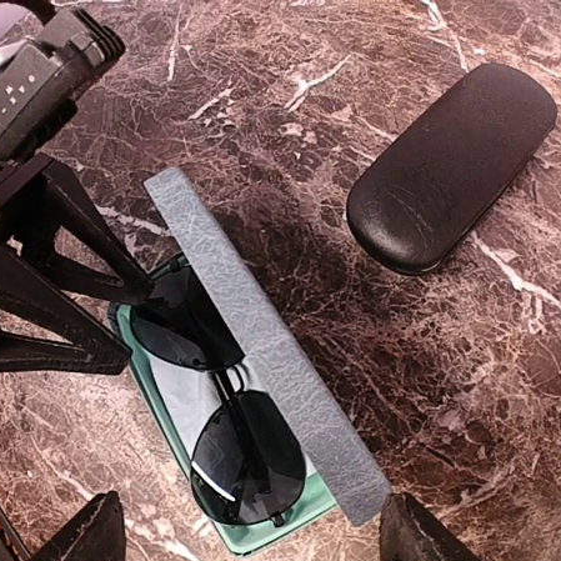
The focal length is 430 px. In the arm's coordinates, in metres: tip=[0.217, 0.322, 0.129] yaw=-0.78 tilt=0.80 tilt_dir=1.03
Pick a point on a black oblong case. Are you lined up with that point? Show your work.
Black oblong case: pixel (416, 203)
Going straight down, the gripper lands at: (304, 479)
Gap right in the picture ≈ 0.063 m
Gap up in the picture ≈ 0.127 m
Picture right, in the arm's axes = (cos(yaw), sin(yaw)) = (cos(-0.78), sin(-0.78)) = (0.711, -0.703)
Picture up, in the arm's axes = (-sin(yaw), cos(yaw)) = (0.703, 0.711)
Move = gap right · picture right + gap up · picture up = 0.063 · (0.711, -0.703) + 0.127 · (0.703, 0.711) = (0.134, 0.046) m
Target = tip + move = (0.217, 0.322) + (0.134, 0.046) = (0.351, 0.368) m
Length of the move = √(0.134² + 0.046²) = 0.142 m
Lined up (within 0.02 m)? 0.142 ≥ 0.02, so no
